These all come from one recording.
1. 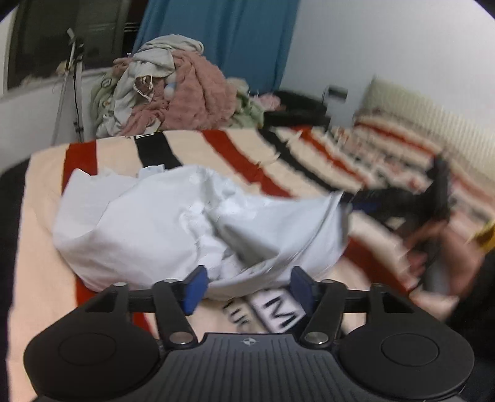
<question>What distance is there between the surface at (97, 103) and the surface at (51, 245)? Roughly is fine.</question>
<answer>roughly 125 cm</answer>
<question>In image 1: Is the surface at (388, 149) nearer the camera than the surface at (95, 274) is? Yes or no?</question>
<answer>no</answer>
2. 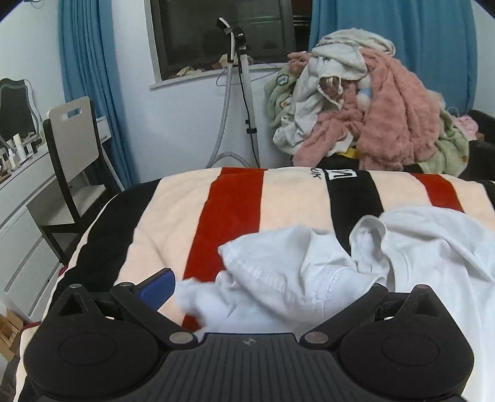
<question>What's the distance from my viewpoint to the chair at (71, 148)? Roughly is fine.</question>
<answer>roughly 79 cm</answer>
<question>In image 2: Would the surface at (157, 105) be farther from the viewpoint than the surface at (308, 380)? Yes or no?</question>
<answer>yes</answer>
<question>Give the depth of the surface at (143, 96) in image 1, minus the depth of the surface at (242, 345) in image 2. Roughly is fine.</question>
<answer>94 cm</answer>
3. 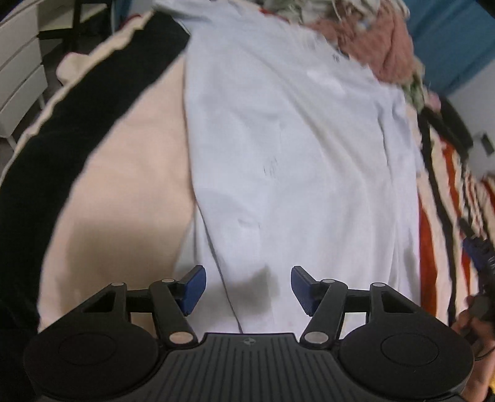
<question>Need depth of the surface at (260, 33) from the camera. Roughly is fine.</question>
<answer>roughly 36 cm</answer>
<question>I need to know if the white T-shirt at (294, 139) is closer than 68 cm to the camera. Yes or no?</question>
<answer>yes</answer>
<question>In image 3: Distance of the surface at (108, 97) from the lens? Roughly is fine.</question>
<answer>roughly 19 cm</answer>
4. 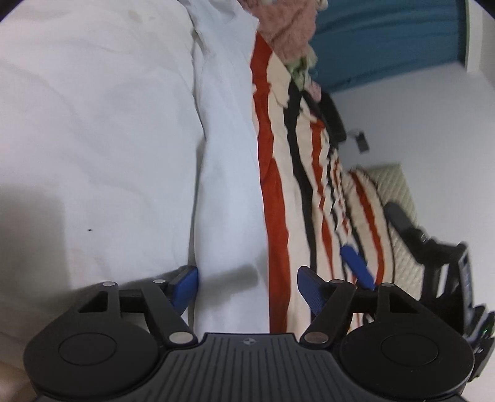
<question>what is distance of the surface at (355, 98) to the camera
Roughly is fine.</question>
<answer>roughly 182 cm</answer>
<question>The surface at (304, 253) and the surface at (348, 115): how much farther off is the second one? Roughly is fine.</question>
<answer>roughly 144 cm</answer>
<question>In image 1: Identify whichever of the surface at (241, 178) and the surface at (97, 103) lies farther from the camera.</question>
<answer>the surface at (97, 103)</answer>
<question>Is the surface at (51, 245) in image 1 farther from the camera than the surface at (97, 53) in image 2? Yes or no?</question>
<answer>no</answer>
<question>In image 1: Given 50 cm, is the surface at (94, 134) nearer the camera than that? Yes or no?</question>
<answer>no</answer>
